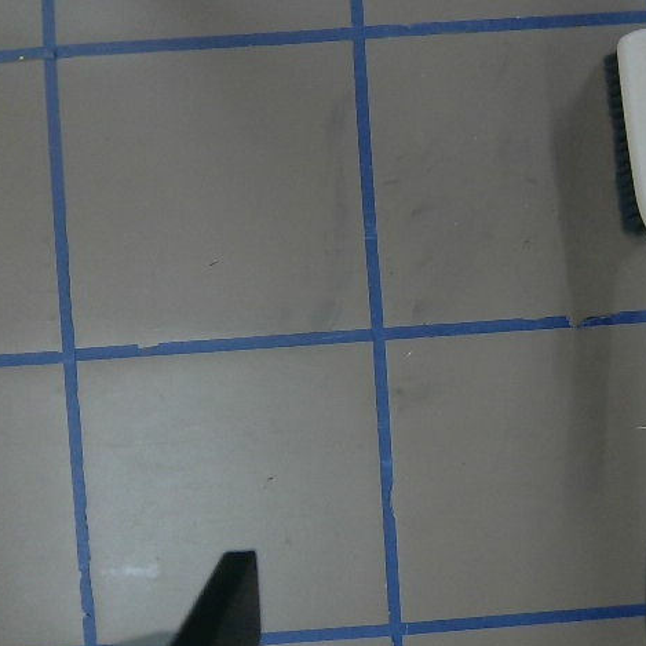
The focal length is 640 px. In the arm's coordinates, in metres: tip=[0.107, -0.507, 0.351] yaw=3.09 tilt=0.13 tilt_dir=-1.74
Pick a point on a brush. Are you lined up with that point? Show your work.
Brush: pixel (642, 95)
Spot straight below the gripper: (413, 420)
Error right in the image ~ 0.167 m
Error up in the image ~ 0.236 m
Image right, in the arm's axes = (cos(yaw), sin(yaw)) = (cos(3.09), sin(3.09)) = (-0.999, 0.052)
Image up, in the arm's axes = (-sin(yaw), cos(yaw)) = (-0.052, -0.999)
Move = error right * image right + error up * image up = 0.167 * (-0.999, 0.052) + 0.236 * (-0.052, -0.999) = (-0.179, -0.227) m
New position = tip + move = (0.107, -0.507) + (-0.179, -0.227) = (-0.072, -0.734) m
Distance to move = sqrt((-0.179)**2 + (-0.227)**2) = 0.289 m
Lined up (within 0.02 m)? 0.289 >= 0.02, so no
